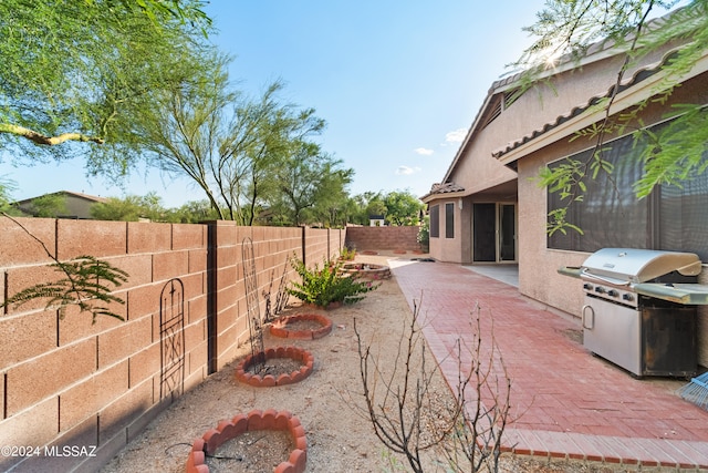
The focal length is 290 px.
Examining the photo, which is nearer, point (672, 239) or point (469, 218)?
point (672, 239)

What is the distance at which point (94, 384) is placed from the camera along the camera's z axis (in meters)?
1.99

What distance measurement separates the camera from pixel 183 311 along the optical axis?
2934 millimetres

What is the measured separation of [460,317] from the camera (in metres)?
5.49

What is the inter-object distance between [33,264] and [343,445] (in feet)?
7.71

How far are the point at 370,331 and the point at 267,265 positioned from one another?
2190 mm

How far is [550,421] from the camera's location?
250cm

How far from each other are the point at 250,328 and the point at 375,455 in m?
3.02

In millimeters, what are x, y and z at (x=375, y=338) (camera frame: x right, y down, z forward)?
(335, 1582, 4520)

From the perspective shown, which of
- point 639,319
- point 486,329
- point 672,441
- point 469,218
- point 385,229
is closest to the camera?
point 672,441

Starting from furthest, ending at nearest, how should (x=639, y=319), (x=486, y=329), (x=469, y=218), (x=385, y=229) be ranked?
(x=385, y=229) > (x=469, y=218) > (x=486, y=329) > (x=639, y=319)

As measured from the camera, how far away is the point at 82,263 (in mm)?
1894

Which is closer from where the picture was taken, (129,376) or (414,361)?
(129,376)

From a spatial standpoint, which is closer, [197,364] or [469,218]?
[197,364]

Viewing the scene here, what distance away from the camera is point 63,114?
4863 millimetres

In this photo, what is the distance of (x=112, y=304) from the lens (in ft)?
6.98

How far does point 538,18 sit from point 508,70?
49 centimetres

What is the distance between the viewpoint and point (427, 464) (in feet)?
6.79

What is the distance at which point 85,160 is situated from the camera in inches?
262

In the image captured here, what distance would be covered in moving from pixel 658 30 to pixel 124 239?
3391 millimetres

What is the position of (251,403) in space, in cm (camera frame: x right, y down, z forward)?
(-99, 161, 280)

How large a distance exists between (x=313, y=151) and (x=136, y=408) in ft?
49.0

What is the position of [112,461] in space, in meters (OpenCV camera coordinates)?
(-1.71, 1.59, 2.05)
